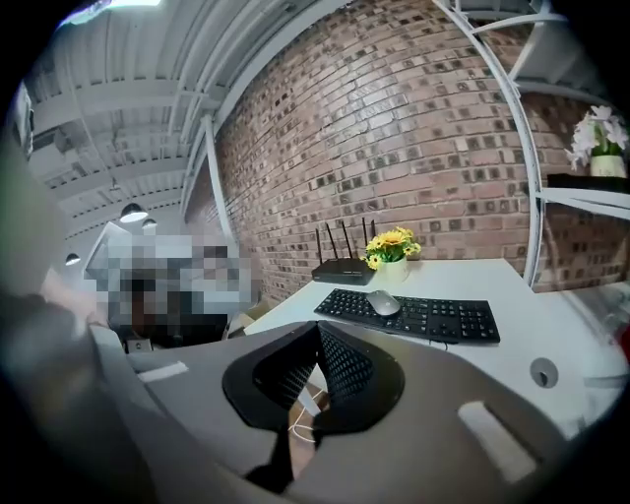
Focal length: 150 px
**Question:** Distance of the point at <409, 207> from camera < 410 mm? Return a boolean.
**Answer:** false

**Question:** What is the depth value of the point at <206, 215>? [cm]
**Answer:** 229.6 cm

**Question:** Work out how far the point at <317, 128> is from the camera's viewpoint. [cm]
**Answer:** 67.1 cm

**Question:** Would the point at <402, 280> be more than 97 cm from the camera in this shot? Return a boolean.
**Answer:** false

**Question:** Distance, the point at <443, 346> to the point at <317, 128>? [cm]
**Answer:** 98.5 cm

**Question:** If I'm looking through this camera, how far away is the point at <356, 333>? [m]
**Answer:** 0.087 m

